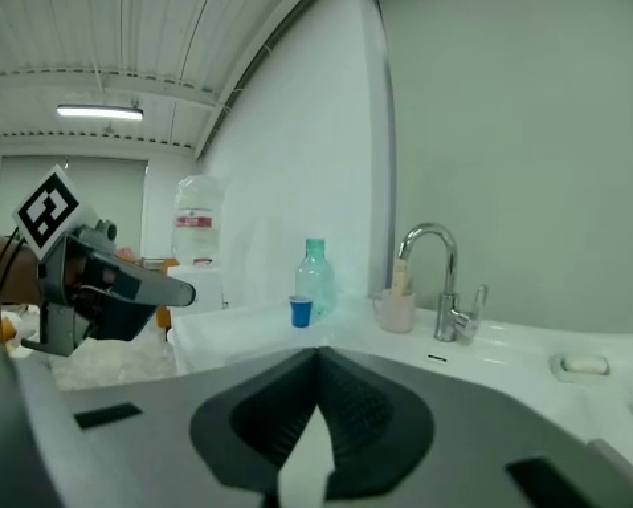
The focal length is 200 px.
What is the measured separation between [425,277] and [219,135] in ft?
10.237

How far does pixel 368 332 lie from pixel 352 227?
350 millimetres

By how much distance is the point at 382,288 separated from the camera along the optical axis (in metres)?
0.679

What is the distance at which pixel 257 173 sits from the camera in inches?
51.68

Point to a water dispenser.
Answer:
(194, 236)

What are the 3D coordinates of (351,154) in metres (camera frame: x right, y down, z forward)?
(0.129, -0.363, 0.678)

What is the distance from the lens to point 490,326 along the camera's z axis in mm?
372

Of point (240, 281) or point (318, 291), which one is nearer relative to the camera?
point (318, 291)

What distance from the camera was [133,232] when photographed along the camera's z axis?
2.988m

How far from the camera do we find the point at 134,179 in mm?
2907

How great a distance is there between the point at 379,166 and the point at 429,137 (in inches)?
8.43

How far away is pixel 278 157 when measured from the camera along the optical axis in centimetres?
108.6

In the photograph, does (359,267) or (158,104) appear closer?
(359,267)

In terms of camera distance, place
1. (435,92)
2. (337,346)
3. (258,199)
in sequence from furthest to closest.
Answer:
1. (258,199)
2. (435,92)
3. (337,346)

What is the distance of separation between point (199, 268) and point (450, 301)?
43.25 inches

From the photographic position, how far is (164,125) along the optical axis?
2523mm

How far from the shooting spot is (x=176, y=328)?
39.9 centimetres

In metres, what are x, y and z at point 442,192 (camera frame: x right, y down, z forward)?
(0.408, -0.194, 0.566)
